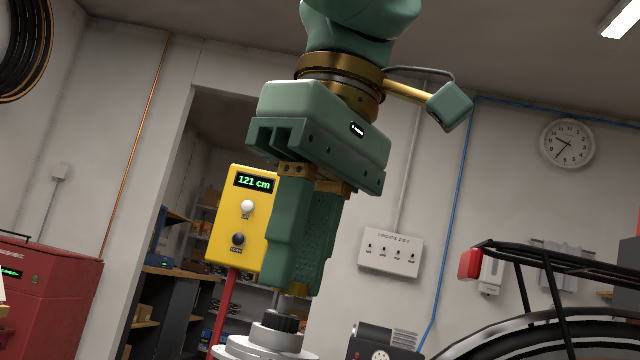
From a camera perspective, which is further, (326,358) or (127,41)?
(127,41)

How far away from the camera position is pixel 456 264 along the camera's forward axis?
3.022 metres

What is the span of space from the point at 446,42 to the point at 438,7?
32.3cm

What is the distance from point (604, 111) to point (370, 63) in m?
3.190

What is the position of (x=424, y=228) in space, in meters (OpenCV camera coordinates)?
(0.597, 0.277, 3.078)

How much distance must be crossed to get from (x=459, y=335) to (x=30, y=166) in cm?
270.4

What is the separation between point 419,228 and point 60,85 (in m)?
2.385

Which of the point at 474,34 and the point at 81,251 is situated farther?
the point at 81,251

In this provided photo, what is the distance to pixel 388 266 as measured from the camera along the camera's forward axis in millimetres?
2976

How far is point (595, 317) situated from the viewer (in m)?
2.912

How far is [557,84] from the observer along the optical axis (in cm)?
292.5

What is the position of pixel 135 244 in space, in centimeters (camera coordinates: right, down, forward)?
(-108.6, 38.0, 317.2)

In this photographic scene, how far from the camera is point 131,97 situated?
3.378m

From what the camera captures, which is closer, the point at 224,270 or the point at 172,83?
the point at 172,83

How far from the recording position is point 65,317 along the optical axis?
278.9cm

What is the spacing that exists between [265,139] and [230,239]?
92.7cm

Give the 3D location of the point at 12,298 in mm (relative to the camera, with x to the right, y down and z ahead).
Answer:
(-1456, 561, 2552)

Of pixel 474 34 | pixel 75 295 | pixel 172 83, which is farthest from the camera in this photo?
pixel 172 83

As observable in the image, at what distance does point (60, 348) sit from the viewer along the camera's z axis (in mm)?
2807

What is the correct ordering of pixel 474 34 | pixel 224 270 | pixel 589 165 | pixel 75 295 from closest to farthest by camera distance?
pixel 474 34 < pixel 75 295 < pixel 589 165 < pixel 224 270

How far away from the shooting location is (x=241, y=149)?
248.95 inches

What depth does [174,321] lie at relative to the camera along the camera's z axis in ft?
14.741

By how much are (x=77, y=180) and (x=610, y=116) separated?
3197mm
